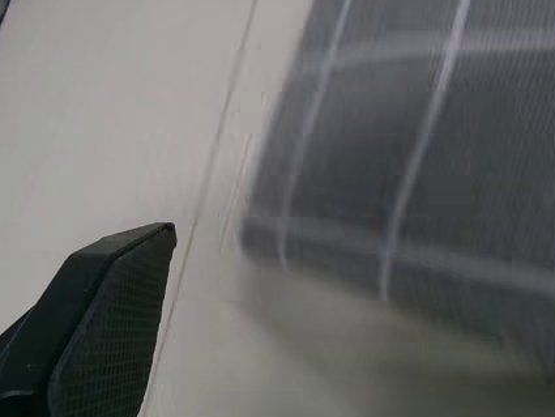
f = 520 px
please estimate depth for the spot at (191,73) 0.196 m
How far does the camera sit from the spot at (34,320)? 0.067 m
Depth to the spot at (278,306), please. 0.128 m
How far away from the viewer does the spot at (265,300) sit? 0.132 m
Guess how far the spot at (385,336) is from the lens. 0.104 m
is the spot at (197,96) behind the spot at (75,276) depth-wise yes
Give me the direct distance from the spot at (75,276) to the spot at (265,300). 0.065 m
